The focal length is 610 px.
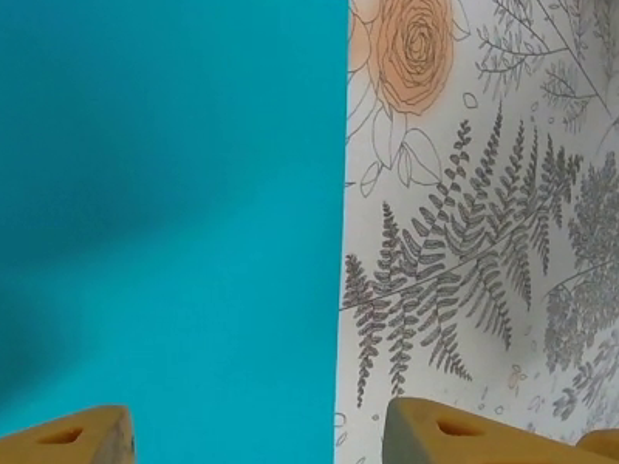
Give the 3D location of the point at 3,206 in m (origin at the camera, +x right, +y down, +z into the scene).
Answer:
(-0.050, -0.004, 0.094)

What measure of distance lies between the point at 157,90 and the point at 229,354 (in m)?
0.063

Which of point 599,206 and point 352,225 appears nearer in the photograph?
point 352,225

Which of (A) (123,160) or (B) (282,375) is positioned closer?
(A) (123,160)

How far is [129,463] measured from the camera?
0.092m

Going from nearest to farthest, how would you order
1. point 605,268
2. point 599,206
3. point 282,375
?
point 282,375 → point 599,206 → point 605,268

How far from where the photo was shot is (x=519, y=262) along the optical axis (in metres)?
0.247

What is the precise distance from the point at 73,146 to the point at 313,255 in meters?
0.070

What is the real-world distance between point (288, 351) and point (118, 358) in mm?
49

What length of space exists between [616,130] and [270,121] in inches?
8.78

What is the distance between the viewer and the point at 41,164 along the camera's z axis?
0.320 feet

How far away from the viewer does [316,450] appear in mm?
172

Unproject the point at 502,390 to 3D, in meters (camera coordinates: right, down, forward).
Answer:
(0.078, 0.064, 0.260)

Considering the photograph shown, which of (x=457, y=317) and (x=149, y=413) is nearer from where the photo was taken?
(x=149, y=413)

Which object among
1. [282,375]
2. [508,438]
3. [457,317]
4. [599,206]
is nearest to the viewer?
[508,438]

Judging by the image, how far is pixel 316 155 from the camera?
5.78 inches

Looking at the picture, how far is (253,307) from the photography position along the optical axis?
0.143 metres

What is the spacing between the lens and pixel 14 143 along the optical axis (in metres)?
0.093

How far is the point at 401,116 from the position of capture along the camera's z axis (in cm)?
17.2

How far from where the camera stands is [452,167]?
197 mm

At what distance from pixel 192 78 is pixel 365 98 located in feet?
0.185

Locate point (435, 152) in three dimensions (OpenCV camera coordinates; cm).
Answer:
(3.8, -2.4, 18.8)

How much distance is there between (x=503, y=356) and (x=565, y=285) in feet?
0.185
